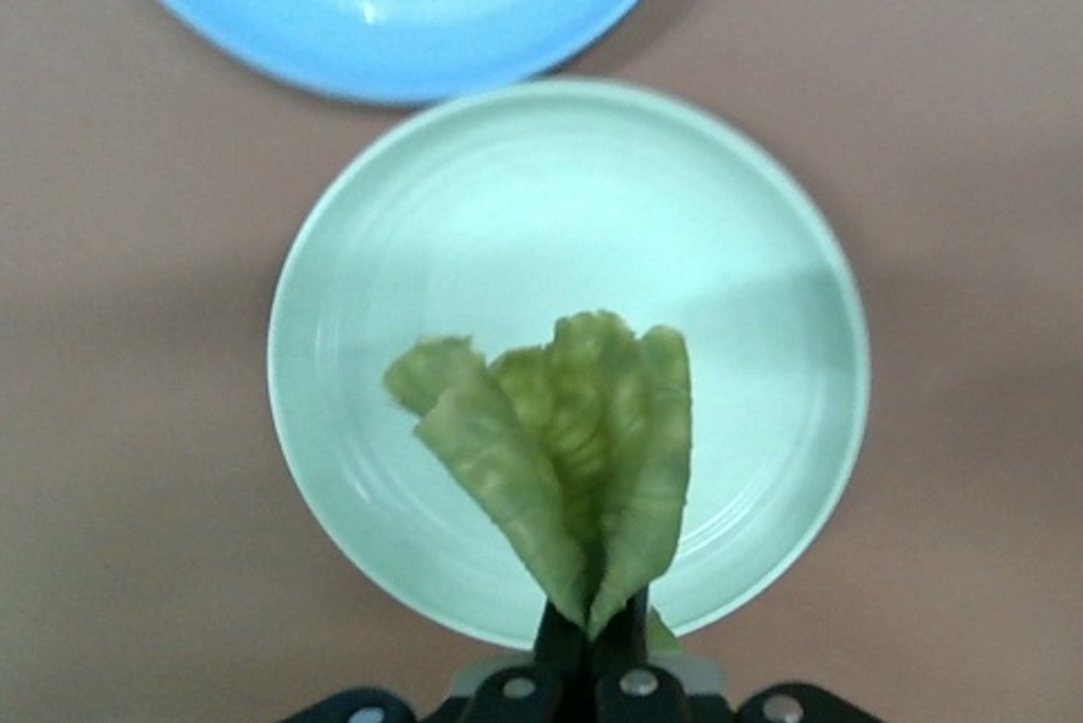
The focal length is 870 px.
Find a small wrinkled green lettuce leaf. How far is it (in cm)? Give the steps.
Position in the image: (566, 435)
Edges: (484, 508), (683, 346)
Apparent size = √((683 - 484)² + (508 - 346)²) = 257 px
True size ≈ 4.9 cm
Distance = focal length × true size / apparent size = 870 × 4.9 / 257 = 16.6 cm
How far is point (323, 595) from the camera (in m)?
0.347
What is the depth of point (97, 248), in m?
0.318
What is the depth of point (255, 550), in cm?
34.4
